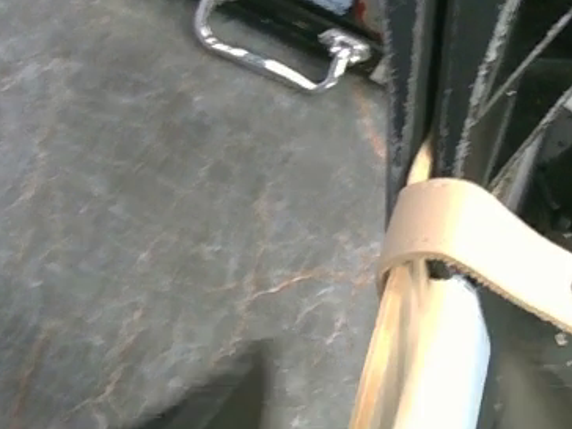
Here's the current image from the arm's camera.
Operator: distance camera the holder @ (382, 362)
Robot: Close to 120 mm.
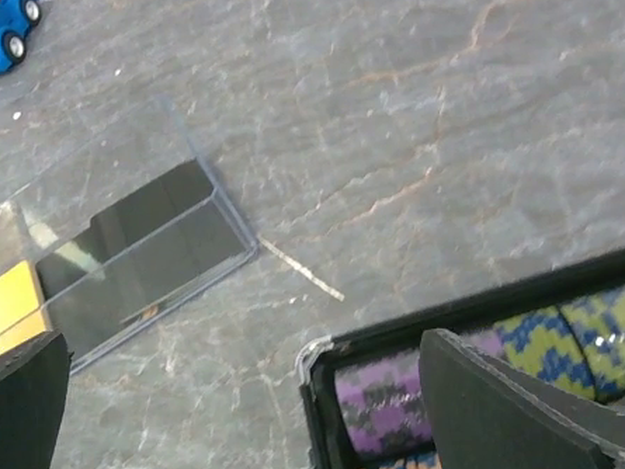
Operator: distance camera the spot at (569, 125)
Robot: Close to 334 mm.
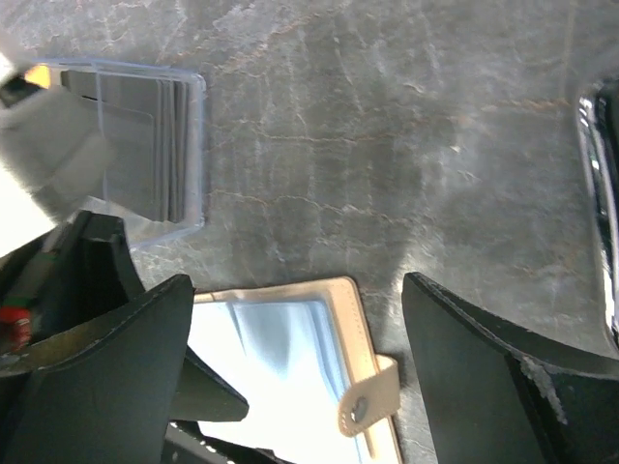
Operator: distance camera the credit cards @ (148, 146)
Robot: Close to 266 mm.
